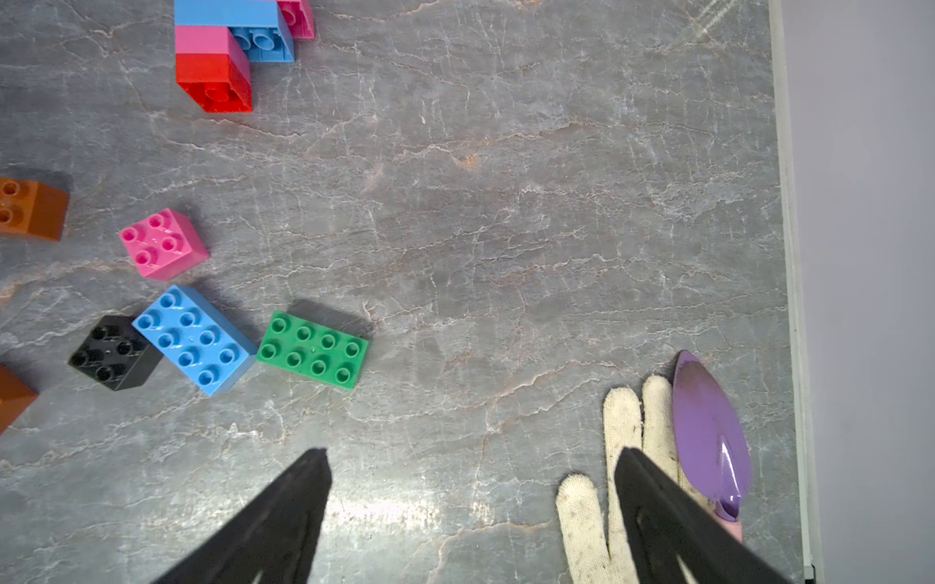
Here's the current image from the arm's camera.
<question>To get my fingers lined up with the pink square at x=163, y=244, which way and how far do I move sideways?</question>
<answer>19.4 cm to the left</answer>
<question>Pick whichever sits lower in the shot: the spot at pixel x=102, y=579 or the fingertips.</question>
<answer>The spot at pixel x=102, y=579</answer>
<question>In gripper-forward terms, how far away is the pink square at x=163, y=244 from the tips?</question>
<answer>12.9 cm</answer>
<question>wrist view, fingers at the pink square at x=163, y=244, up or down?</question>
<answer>Up</answer>
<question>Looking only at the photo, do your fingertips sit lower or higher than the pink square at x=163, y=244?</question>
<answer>Lower</answer>
